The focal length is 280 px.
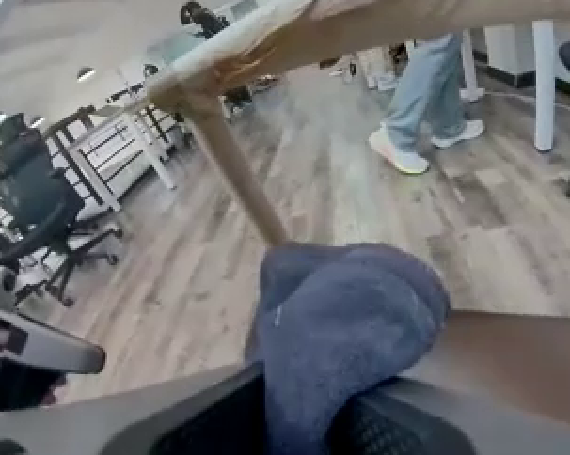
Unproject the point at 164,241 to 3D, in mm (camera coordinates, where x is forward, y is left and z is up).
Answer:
(1600, 702, -80)

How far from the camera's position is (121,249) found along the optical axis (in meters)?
1.79

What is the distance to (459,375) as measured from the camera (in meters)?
0.18

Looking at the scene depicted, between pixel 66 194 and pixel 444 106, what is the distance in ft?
6.98

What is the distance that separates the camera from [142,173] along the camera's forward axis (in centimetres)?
316.0

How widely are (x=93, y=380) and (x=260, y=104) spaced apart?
3669 mm

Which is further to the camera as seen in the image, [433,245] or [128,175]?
[128,175]

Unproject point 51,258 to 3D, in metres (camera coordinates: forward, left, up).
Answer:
(2.199, 2.130, -0.272)

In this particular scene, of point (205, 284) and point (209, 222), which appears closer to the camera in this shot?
point (205, 284)

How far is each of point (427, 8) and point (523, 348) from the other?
0.25m

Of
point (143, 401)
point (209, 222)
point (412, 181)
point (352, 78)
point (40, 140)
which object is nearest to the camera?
point (143, 401)

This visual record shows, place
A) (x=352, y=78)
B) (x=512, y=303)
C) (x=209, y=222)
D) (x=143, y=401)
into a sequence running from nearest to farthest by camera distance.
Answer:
(x=143, y=401) → (x=512, y=303) → (x=209, y=222) → (x=352, y=78)

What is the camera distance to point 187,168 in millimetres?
2633

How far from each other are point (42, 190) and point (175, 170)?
1321 millimetres

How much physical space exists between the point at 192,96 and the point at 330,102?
2.63m

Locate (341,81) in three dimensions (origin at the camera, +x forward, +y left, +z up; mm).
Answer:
(3091, -647, 1715)

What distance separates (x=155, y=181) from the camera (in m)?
2.81

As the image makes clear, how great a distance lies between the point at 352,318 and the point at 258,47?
0.511 feet

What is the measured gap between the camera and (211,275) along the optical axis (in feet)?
3.82

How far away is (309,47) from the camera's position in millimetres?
157

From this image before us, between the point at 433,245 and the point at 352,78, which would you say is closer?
the point at 433,245

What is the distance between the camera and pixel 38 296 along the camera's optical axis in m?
1.85

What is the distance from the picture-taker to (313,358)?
0.08 m
